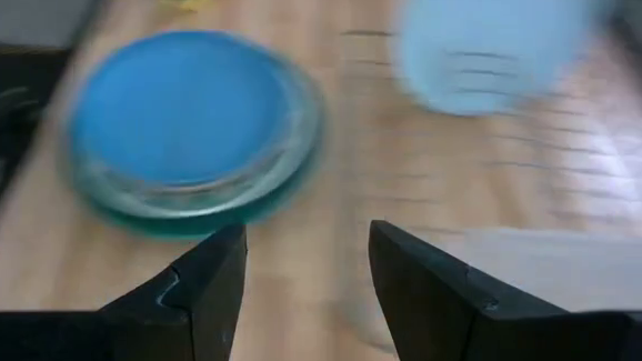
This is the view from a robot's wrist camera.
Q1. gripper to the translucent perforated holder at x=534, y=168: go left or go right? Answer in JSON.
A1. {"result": "right"}

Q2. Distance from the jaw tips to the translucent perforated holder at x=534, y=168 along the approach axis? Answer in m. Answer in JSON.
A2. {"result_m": 0.265}

